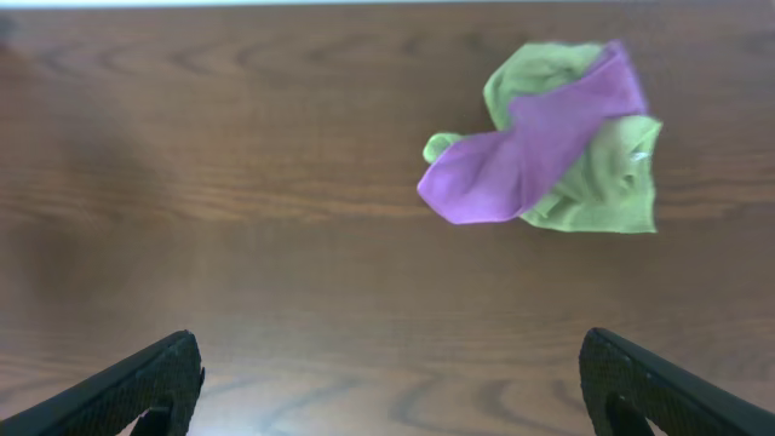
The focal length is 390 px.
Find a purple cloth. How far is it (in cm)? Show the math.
Pixel: (486, 182)
Edge pixels: (440, 214), (634, 70)
Apparent span = sqrt((634 - 440)^2 + (214 - 70)^2) = 242 px
True span: about 27.1 cm
Depth = focal length * true span / apparent span = 390 * 27.1 / 242 = 43.7 cm
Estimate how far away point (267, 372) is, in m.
0.422
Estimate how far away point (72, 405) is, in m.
0.061
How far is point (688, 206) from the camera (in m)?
0.470
